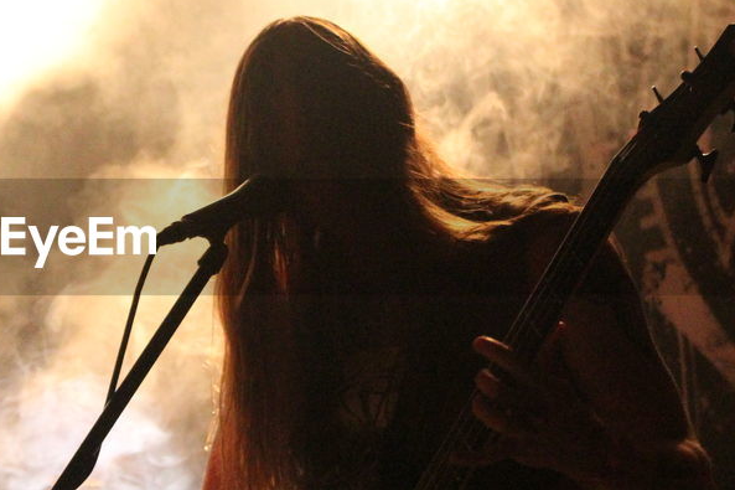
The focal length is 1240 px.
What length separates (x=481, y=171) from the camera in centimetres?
437

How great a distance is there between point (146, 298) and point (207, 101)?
80cm

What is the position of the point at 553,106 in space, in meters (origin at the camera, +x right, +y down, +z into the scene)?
(0.63, -0.47, 4.34)

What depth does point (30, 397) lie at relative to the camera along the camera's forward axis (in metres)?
4.84

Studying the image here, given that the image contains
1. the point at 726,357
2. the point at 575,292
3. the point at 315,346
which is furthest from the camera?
the point at 726,357

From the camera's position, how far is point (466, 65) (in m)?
4.39

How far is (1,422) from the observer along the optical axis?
4.86 m

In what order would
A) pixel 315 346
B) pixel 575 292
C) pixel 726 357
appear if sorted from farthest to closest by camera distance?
pixel 726 357 > pixel 315 346 > pixel 575 292

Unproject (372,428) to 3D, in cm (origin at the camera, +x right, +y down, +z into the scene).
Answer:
(1, 24, 166)

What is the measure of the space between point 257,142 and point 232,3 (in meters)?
2.68

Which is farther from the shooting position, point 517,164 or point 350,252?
point 517,164

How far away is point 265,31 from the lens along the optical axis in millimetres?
2058

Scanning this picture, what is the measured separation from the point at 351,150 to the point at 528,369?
73 centimetres

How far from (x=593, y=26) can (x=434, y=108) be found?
595 mm

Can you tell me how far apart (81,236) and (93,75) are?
64 cm

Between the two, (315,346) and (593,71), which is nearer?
(315,346)

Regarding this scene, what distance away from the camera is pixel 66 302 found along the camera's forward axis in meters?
4.91

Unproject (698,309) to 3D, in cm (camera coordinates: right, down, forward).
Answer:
(106, 21, 417)

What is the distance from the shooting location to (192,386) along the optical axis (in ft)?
16.1

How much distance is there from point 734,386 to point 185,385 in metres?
2.04

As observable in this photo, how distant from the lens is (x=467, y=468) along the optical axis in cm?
142

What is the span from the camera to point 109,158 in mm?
4818
